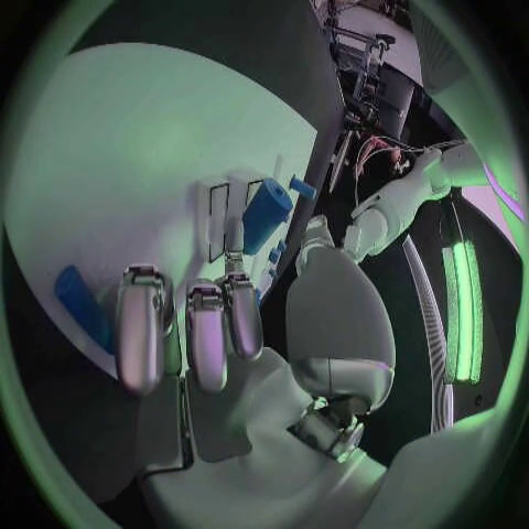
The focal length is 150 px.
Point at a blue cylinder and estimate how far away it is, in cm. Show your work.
Position in the image: (265, 216)
Edge pixels: (246, 209), (278, 227)
Size in pixels = √((278 - 246)² + (227 - 209)²) = 37 px
True size ≈ 3.1 cm
Depth = focal length × true size / size in pixels = 150 × 3.1 / 37 = 12.6 cm
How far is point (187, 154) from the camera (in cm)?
7.4
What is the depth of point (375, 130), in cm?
39.6
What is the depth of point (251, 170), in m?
0.134
